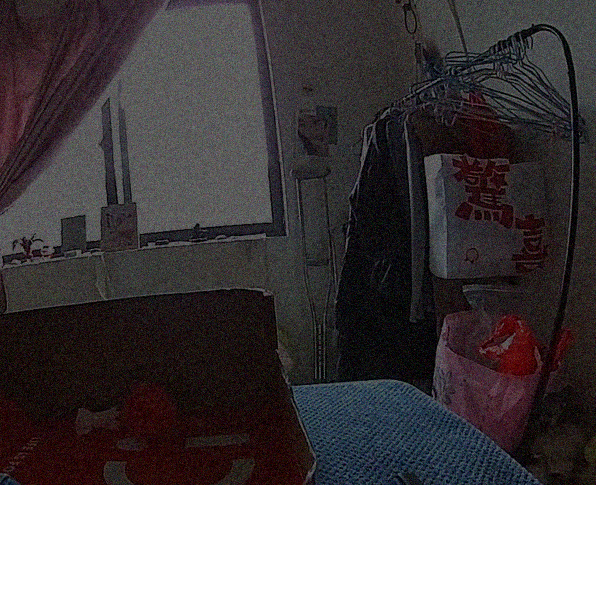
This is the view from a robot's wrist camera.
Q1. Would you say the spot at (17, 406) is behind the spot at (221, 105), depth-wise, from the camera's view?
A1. no

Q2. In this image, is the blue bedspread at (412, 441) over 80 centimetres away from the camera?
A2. no

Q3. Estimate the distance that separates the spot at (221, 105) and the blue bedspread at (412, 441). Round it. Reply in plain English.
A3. Roughly 203 centimetres in a straight line.

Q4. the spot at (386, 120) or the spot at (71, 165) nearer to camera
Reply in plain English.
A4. The spot at (386, 120), it seems.

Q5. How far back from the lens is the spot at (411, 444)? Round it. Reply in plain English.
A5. 38 centimetres from the camera.

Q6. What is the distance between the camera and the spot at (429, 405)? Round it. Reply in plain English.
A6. 47 centimetres or so.

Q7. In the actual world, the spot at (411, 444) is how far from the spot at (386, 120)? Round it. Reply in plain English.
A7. I get 115 centimetres.

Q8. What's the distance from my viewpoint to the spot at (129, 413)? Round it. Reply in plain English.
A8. It's roughly 38 centimetres from the lens.

